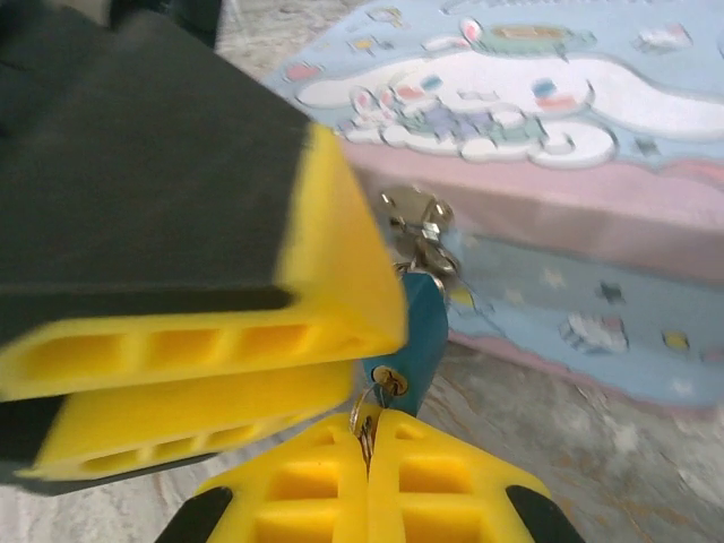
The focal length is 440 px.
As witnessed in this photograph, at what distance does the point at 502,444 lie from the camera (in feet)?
0.438

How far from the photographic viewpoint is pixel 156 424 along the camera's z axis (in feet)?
0.264

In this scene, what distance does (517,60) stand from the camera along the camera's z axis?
0.449 feet

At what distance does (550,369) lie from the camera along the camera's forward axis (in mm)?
140

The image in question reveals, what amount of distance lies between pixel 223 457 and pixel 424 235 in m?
0.102

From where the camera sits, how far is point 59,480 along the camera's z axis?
82 mm

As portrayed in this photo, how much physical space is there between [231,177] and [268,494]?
0.046 m

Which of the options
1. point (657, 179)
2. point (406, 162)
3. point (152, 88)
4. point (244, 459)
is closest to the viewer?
point (152, 88)

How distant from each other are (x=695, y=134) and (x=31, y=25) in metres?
0.127

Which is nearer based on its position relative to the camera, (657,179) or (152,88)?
(152,88)

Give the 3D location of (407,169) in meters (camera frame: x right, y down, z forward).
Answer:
(0.011, -0.026, 0.111)

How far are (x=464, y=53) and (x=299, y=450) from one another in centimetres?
13.5

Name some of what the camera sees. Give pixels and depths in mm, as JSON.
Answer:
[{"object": "key", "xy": [370, 411], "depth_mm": 92}, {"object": "tin box", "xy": [588, 216], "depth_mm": 92}, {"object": "padlock", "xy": [421, 322], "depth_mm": 104}]

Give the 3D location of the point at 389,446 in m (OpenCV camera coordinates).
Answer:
(0.005, 0.030, 0.076)

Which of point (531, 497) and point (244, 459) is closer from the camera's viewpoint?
point (531, 497)

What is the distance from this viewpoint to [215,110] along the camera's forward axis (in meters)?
0.063

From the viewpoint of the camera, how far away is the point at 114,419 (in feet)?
0.257

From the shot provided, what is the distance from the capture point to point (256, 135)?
0.064 meters
